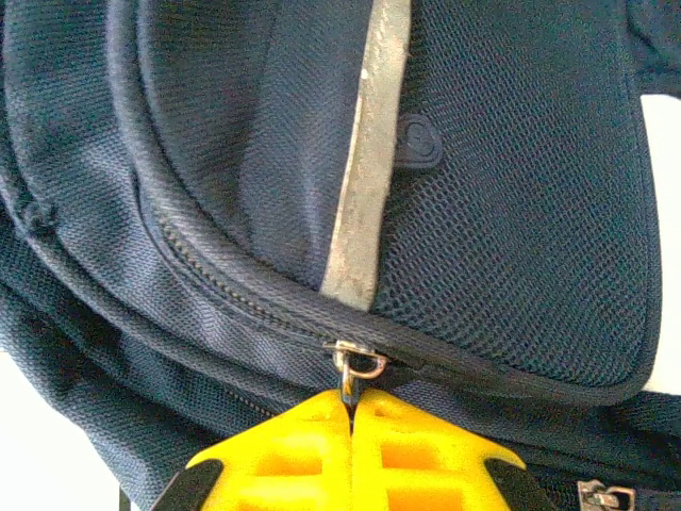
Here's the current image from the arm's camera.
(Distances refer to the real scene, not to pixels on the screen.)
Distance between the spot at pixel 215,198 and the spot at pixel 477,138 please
2.8 inches
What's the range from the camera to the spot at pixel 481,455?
2.5 inches
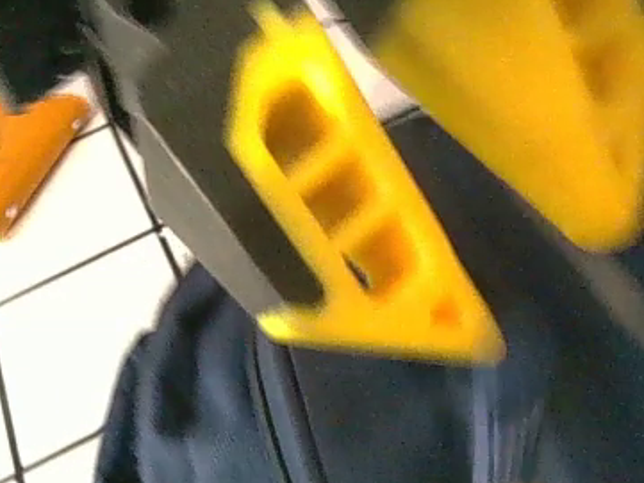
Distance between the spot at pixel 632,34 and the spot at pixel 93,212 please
12.9 inches
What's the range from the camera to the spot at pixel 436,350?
4.2 inches
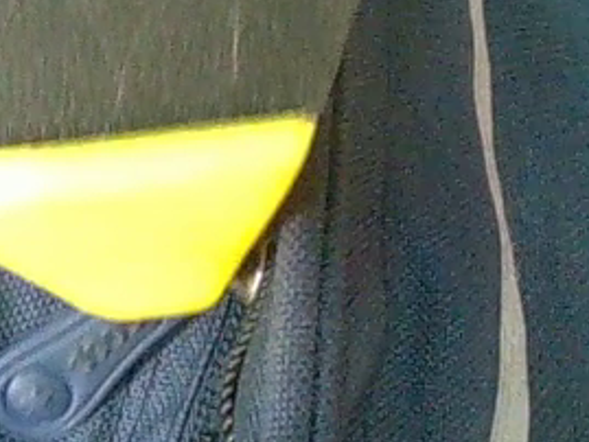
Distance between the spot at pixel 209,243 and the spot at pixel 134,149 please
0.6 inches
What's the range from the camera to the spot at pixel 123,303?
3.5 inches
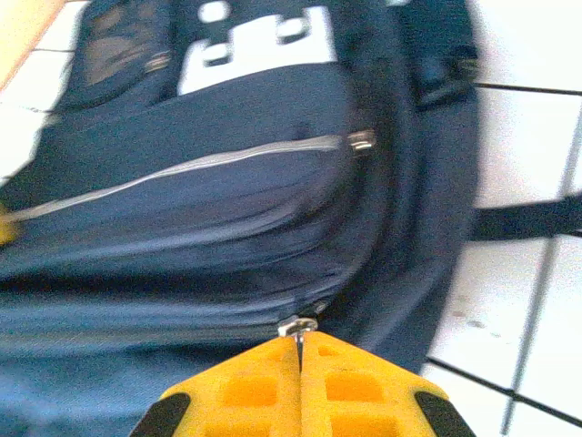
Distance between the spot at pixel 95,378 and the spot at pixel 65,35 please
22.3 inches
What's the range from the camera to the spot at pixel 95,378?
6.9 inches
